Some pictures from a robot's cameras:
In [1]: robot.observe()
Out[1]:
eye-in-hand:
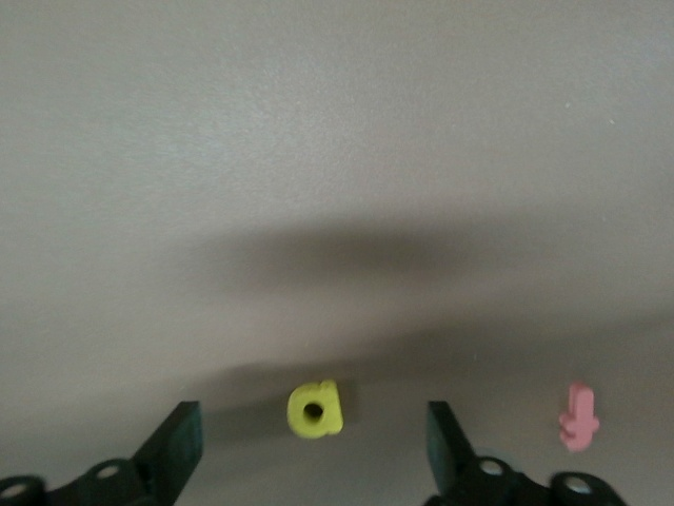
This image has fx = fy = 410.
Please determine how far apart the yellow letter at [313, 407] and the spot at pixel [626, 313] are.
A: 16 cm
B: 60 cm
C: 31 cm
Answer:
A
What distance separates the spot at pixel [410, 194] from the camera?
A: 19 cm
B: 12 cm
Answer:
A
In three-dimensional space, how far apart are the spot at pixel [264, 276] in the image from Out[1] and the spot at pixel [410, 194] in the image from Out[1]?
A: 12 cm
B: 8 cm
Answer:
B
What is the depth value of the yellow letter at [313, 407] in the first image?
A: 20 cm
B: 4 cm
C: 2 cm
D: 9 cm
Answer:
A
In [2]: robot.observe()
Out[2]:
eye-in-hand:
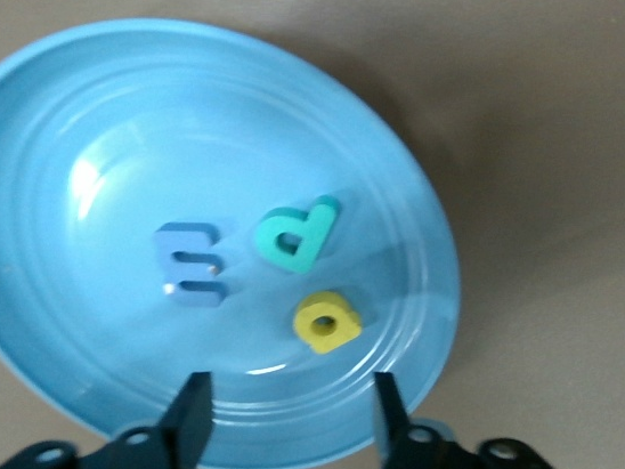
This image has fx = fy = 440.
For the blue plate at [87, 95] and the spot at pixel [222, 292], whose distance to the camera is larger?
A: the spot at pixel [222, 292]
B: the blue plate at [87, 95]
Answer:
A
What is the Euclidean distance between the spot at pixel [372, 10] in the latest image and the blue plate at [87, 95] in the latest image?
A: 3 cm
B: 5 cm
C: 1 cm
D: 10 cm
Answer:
D
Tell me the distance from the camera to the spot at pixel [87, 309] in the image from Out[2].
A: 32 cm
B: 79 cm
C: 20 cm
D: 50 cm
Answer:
C
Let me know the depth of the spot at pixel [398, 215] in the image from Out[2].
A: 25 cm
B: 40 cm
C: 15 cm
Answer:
C
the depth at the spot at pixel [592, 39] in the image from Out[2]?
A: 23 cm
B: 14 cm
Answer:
B
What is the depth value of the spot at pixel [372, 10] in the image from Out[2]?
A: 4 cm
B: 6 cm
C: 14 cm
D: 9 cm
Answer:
C
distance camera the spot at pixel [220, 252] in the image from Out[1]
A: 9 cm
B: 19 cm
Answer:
B
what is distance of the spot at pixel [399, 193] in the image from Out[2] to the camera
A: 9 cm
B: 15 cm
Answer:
B
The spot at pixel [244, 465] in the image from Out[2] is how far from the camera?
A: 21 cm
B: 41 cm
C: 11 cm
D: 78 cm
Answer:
A
